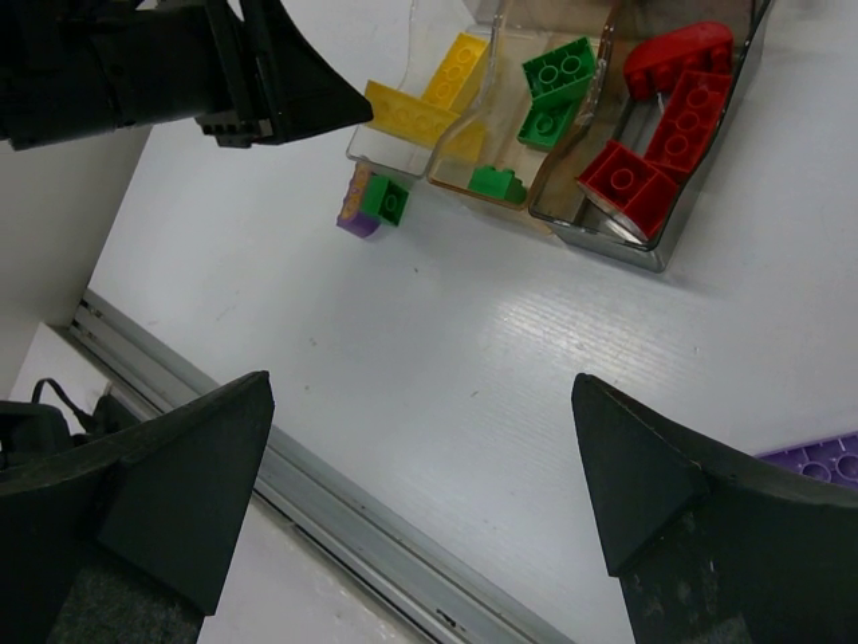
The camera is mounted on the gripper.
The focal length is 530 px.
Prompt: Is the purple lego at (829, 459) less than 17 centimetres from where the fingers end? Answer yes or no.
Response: No

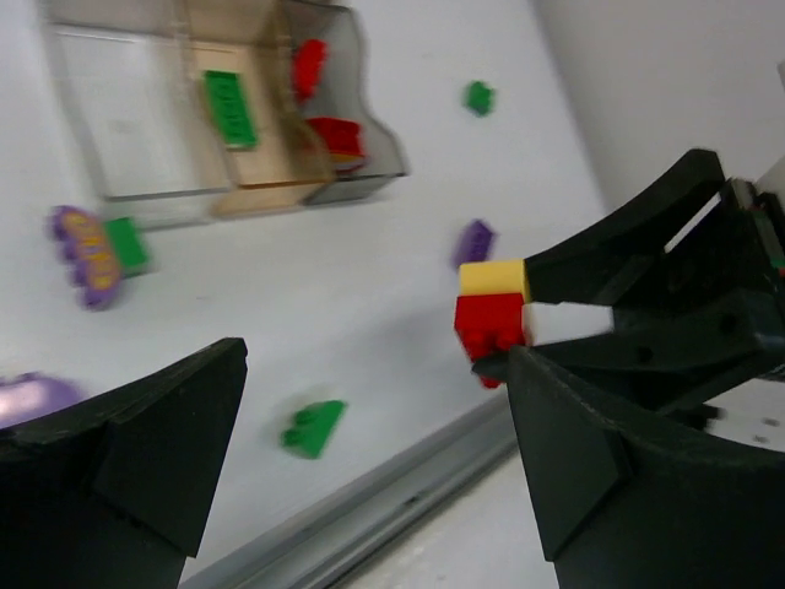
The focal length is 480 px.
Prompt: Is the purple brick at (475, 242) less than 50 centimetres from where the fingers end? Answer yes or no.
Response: Yes

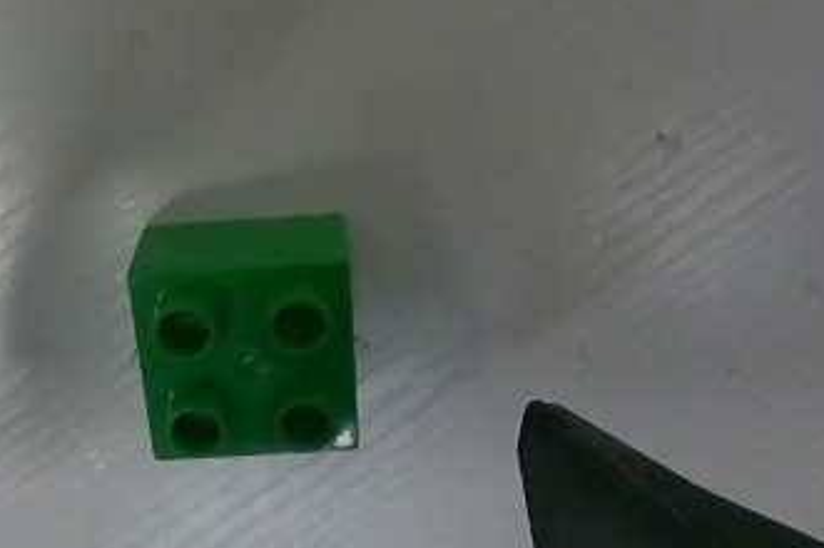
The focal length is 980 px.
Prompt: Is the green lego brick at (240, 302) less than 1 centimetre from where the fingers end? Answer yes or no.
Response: No

